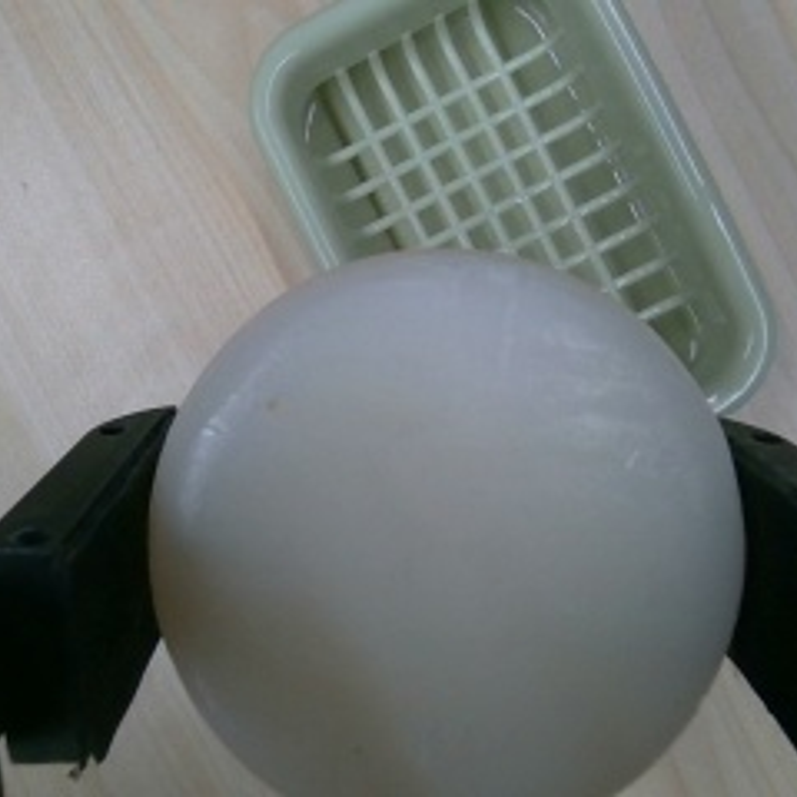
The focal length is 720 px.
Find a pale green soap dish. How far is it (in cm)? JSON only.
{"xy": [516, 151], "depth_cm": 17.4}
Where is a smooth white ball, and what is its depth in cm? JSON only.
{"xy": [449, 532], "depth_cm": 7.1}
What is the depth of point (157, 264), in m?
0.198
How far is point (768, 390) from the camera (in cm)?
18.7
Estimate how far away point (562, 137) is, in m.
0.171
